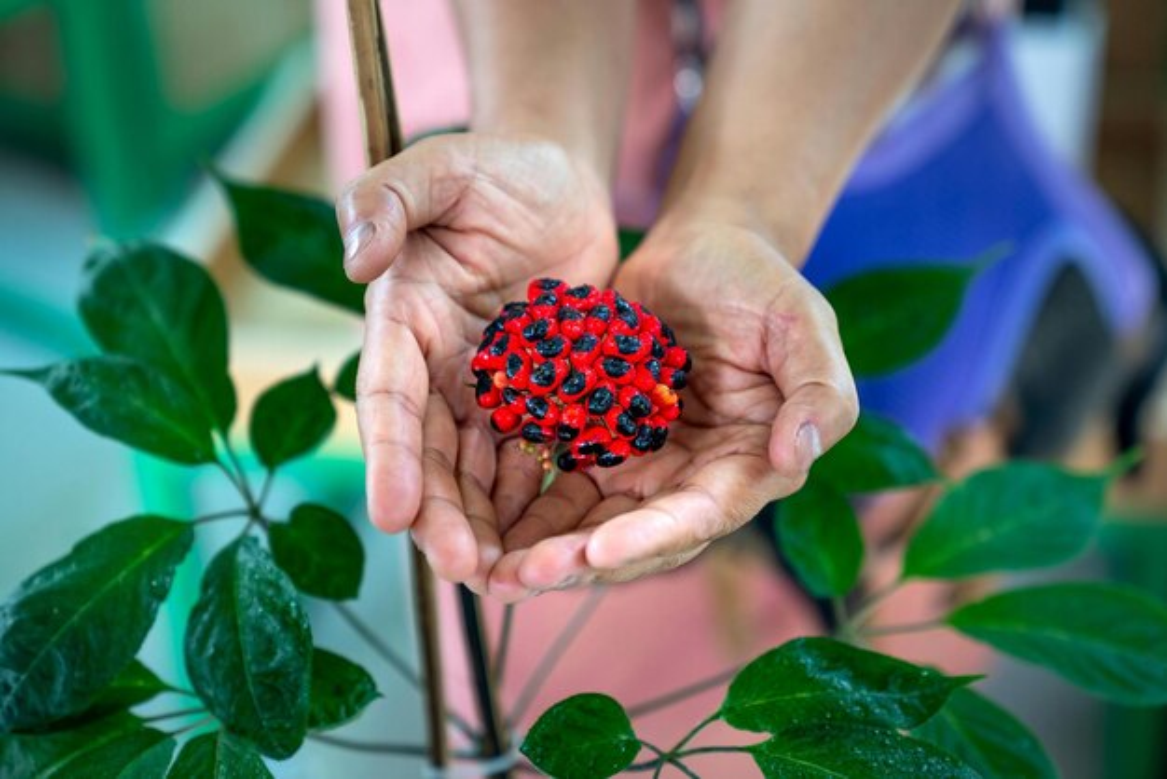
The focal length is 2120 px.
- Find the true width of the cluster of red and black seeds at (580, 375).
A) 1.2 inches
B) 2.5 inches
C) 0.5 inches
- B
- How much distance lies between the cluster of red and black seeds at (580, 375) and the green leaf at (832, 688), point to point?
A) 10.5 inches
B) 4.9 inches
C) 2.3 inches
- B
